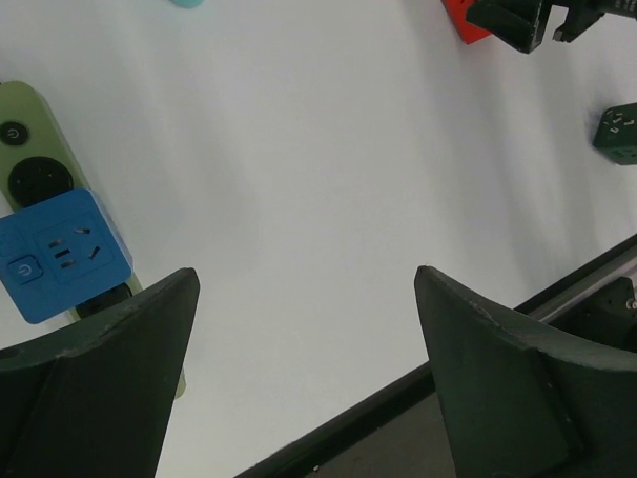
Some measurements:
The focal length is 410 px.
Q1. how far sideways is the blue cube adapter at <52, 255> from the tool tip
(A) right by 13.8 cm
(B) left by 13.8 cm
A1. B

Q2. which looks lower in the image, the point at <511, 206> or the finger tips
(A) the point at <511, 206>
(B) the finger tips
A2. B

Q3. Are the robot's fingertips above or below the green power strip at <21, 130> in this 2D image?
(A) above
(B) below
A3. B

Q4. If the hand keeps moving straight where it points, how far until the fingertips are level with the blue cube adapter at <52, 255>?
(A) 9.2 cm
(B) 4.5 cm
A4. B

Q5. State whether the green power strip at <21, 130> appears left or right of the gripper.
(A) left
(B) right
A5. A

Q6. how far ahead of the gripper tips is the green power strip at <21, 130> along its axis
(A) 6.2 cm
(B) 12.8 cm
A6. B

